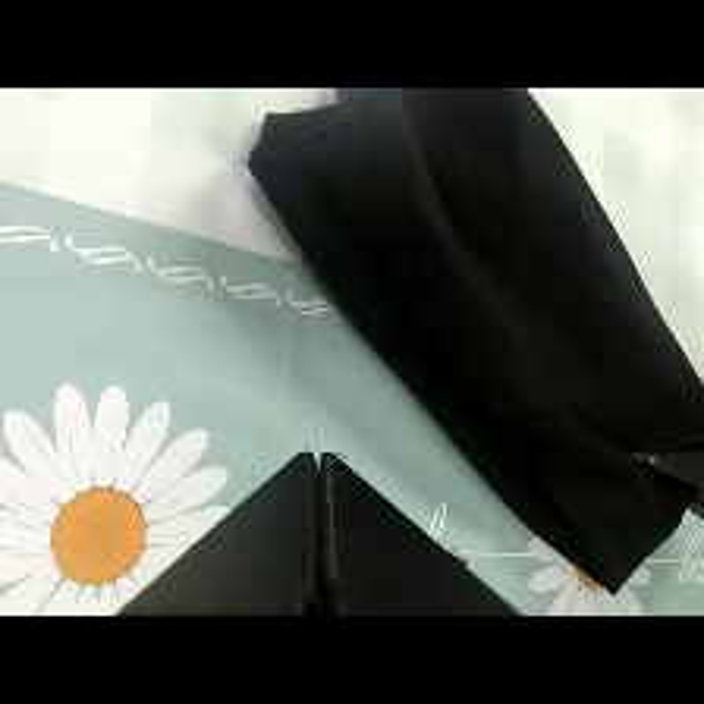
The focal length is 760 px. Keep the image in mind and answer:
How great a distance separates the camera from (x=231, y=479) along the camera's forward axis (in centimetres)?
33.1

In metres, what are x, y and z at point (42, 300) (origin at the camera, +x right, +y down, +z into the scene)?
(-0.111, -0.025, 0.294)

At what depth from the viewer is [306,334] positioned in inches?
14.24

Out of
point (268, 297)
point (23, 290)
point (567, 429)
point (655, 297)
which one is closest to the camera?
point (23, 290)

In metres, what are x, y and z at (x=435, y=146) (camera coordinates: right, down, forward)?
(0.057, -0.115, 0.398)

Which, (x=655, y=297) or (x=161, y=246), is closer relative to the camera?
(x=161, y=246)

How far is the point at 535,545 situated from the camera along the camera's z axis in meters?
0.436

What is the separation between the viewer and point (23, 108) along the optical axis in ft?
0.976

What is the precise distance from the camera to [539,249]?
423 mm

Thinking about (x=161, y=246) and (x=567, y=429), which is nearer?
(x=161, y=246)

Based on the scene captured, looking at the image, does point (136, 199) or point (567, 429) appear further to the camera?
point (567, 429)

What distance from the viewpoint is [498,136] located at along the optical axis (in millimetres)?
409

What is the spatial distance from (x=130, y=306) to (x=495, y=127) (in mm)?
223

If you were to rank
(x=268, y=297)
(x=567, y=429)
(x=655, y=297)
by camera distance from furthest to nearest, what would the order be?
(x=655, y=297) → (x=567, y=429) → (x=268, y=297)

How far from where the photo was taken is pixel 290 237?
0.362 m

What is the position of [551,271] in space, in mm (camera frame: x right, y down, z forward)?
(127, -52, 428)

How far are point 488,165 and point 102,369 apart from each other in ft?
0.767

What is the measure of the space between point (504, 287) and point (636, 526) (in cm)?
17.5

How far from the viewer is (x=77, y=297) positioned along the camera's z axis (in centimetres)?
30.2

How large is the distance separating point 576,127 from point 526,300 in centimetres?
14.9

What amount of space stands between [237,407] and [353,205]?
11.6 centimetres

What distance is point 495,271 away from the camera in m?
0.417

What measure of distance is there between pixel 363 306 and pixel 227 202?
0.085m
